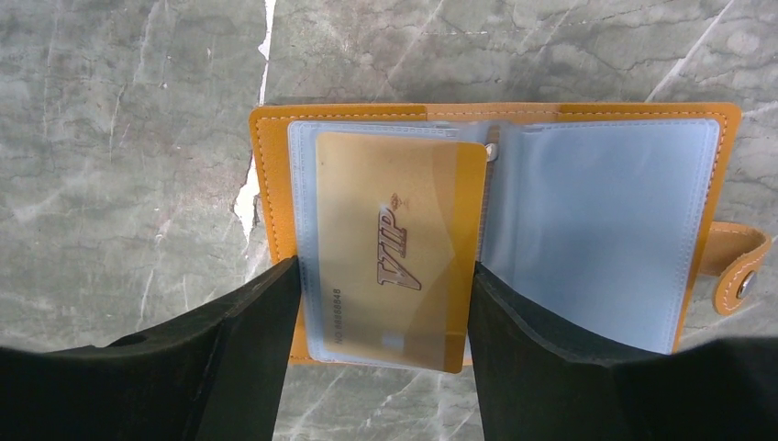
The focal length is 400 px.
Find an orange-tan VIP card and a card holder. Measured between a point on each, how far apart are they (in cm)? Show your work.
Orange-tan VIP card: pixel (398, 184), depth ≈ 12.9 cm
Card holder: pixel (679, 135), depth ≈ 12.7 cm
Gap across the image ≈ 9.2 cm
Depth gap = 12.9 - 12.7 = 0.2 cm
Distance = sqrt(gap across the image^2 + depth gap^2) = sqrt(9.2^2 + 0.2^2) = 9.2 cm
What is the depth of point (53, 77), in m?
0.135
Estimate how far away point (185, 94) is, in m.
0.136
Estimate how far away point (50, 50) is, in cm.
13.2
